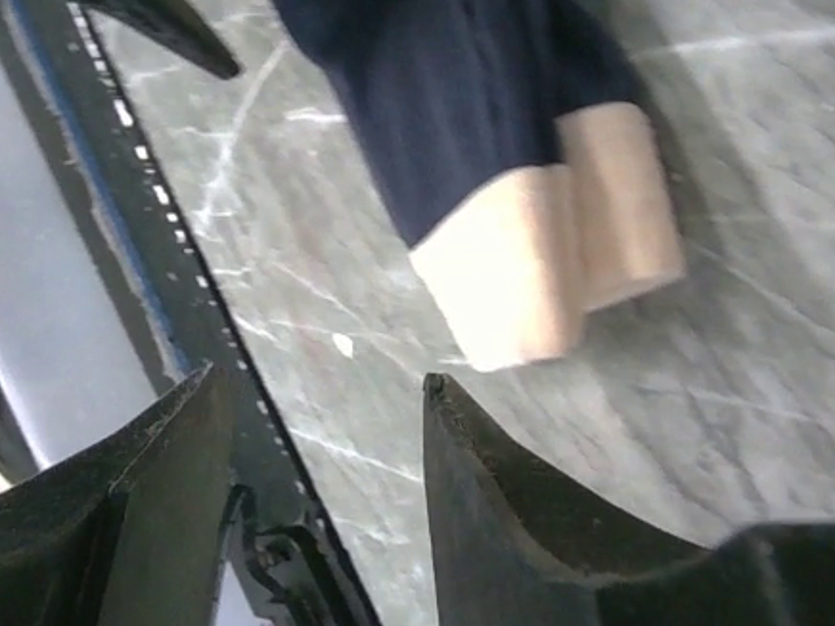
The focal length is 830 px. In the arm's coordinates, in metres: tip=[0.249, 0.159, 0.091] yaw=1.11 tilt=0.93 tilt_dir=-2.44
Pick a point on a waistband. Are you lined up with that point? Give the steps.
Waistband: at (550, 251)
Spot straight below the gripper: (475, 314)
Offset right in the picture ≈ 0.013 m
Offset up in the picture ≈ 0.018 m
Picture right, in the arm's axes = (cos(yaw), sin(yaw)) = (cos(1.11), sin(1.11)) = (0.445, 0.896)
Picture up, in the arm's axes = (-sin(yaw), cos(yaw)) = (-0.896, 0.445)
Move = offset right × picture right + offset up × picture up = 0.013 × (0.445, 0.896) + 0.018 × (-0.896, 0.445) = (-0.010, 0.020) m
New position = tip + move = (0.249, 0.159) + (-0.010, 0.020) = (0.239, 0.179) m
Length of the move = √((-0.010)² + 0.020²) = 0.022 m
Lined up (within 0.02 m)? 0.022 ≥ 0.02, so no
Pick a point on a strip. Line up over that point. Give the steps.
Strip: at (445, 43)
Spot straight below the gripper: (475, 314)
Offset right in the picture ≈ -0.028 m
Offset up in the picture ≈ 0.047 m
Picture right, in the arm's axes = (cos(yaw), sin(yaw)) = (cos(1.11), sin(1.11)) = (0.445, 0.896)
Picture up, in the arm's axes = (-sin(yaw), cos(yaw)) = (-0.896, 0.445)
Move = offset right × picture right + offset up × picture up = -0.028 × (0.445, 0.896) + 0.047 × (-0.896, 0.445) = (-0.055, -0.004) m
New position = tip + move = (0.249, 0.159) + (-0.055, -0.004) = (0.194, 0.155) m
Length of the move = √((-0.055)² + (-0.004)²) = 0.055 m
Lined up before the move (within 0.02 m)? 0.055 ≥ 0.02, so no
